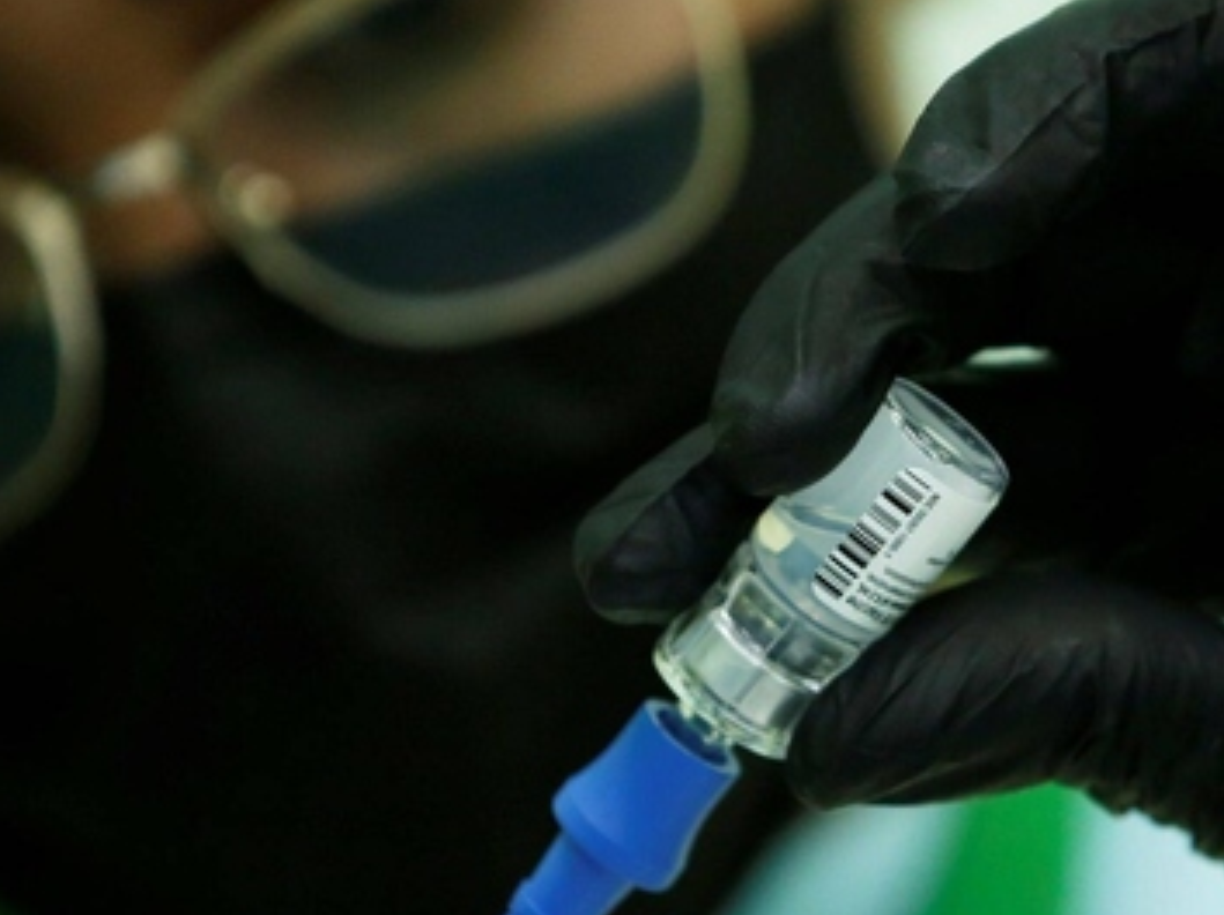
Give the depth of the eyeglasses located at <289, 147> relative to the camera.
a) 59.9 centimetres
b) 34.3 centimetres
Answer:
b)
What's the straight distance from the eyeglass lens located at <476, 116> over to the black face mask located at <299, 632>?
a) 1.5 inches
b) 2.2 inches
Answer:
b)
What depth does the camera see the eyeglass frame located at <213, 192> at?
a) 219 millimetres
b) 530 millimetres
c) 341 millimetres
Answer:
c)
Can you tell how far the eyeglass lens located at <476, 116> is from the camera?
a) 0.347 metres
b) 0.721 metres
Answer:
a)
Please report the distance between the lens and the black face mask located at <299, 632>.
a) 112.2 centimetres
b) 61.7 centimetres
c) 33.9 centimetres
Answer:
c)
